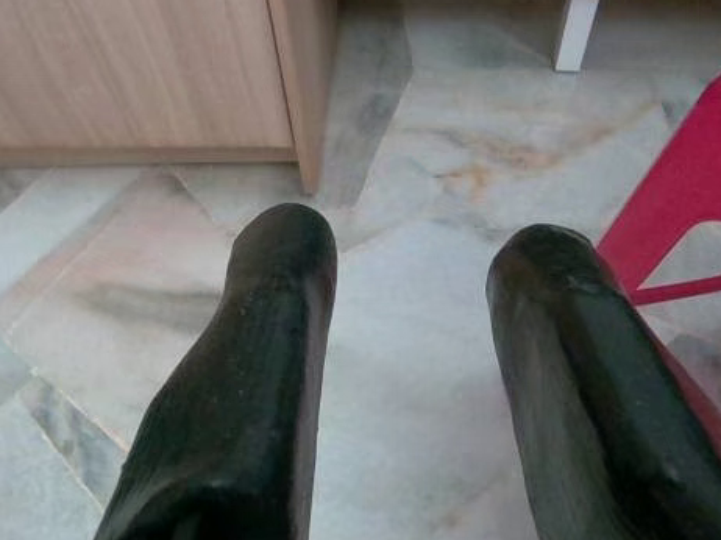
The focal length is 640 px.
Depth-wise, the surface at column 198, row 245 exceeds the surface at column 543, row 504 by seventy-four centimetres.
Depth-wise, the surface at column 280, row 16 exceeds the surface at column 586, row 323 by fifty-six centimetres.
Depth-wise, the surface at column 344, row 60 exceeds the surface at column 66, row 105 by twenty-nine centimetres.
Measured from the camera, the surface at column 673, row 186 is thirty-eight centimetres away.
The surface at column 543, row 504 and the surface at column 66, row 105 are eighty centimetres apart.
From the surface at column 280, row 16 to the surface at column 586, row 323 it is sixty-three centimetres.
Going straight from the surface at column 344, row 60 to the surface at column 198, row 245 covers forty-three centimetres.
